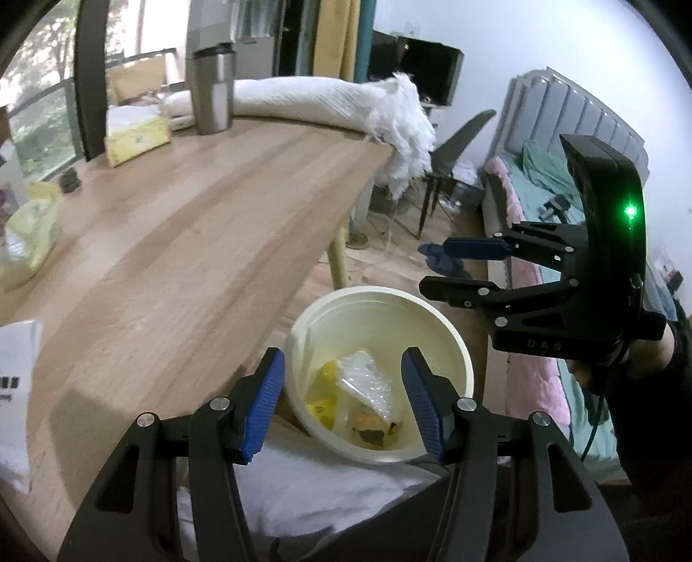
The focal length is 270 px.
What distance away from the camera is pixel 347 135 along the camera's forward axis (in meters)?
0.40

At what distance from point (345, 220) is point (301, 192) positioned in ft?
0.18

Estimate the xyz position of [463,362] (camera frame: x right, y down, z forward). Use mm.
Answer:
(152, 101, 302)

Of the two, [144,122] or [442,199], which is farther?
[442,199]

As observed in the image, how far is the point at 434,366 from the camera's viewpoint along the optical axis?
0.36m

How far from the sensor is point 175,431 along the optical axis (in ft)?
0.21

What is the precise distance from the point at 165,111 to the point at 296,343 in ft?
1.80

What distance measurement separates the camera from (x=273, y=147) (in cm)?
33.9

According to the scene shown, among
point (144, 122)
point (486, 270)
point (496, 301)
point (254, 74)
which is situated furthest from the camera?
point (254, 74)

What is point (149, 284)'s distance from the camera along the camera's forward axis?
0.510ft

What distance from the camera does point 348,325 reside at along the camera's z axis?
0.38 metres

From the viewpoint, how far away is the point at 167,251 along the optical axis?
0.18 meters

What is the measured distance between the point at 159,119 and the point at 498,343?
0.55 metres

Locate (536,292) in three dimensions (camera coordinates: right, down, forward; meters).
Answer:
(0.112, 0.006, 0.125)

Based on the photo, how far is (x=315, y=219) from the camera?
227 millimetres

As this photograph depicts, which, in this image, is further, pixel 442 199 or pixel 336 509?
pixel 442 199

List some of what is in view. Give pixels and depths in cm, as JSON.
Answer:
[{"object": "cream round bin", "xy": [454, 341], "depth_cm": 32.5}, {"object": "chair", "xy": [458, 143], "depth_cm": 104.4}, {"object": "wooden table", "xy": [181, 241], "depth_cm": 18.8}, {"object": "yellow wrapper", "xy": [325, 402], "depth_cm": 42.9}, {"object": "bed", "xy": [540, 207], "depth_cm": 105.6}]

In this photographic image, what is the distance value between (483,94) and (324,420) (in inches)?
83.14
